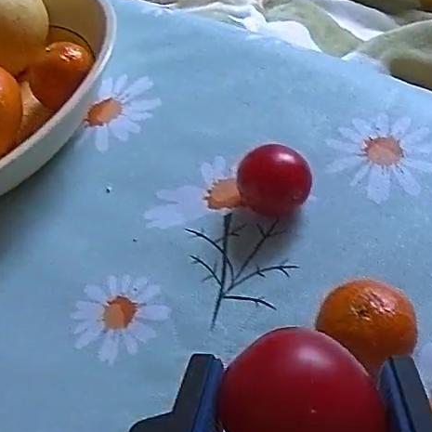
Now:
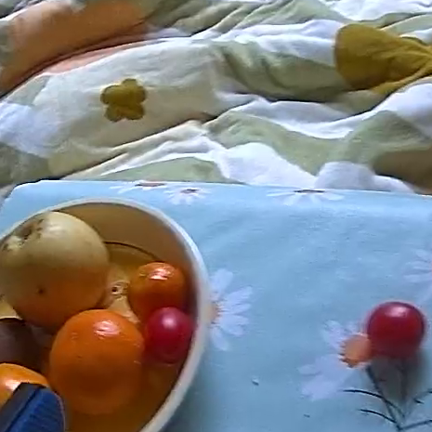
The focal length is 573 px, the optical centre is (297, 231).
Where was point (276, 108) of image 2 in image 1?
[337, 3]
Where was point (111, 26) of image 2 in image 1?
out of view
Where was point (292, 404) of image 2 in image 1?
[128, 223]
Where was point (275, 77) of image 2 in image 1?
out of view
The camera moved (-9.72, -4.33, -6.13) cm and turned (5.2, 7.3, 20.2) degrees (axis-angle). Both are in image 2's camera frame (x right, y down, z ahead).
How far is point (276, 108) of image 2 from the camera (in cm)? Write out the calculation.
Match in image 1: (337, 3)
Lens distortion: too large to triangulate
Depth by eye: about 73.4 cm
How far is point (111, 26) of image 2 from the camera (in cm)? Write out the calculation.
Match in image 1: out of view, so can't triangulate
Depth by eye: about 84.9 cm
